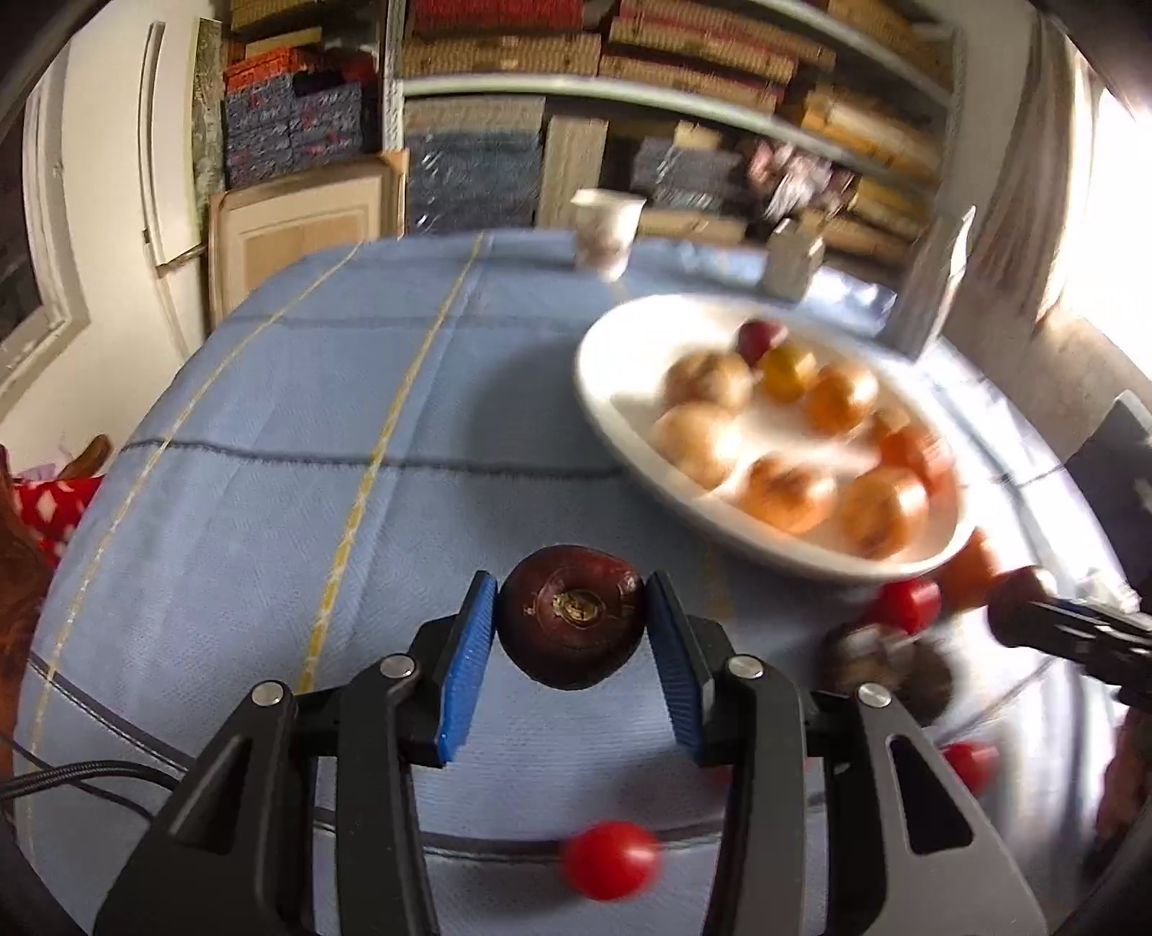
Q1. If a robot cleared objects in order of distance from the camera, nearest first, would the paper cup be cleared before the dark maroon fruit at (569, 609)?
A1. no

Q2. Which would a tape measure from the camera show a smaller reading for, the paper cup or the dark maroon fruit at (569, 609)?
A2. the dark maroon fruit

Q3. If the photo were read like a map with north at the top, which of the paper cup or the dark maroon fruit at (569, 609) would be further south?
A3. the dark maroon fruit

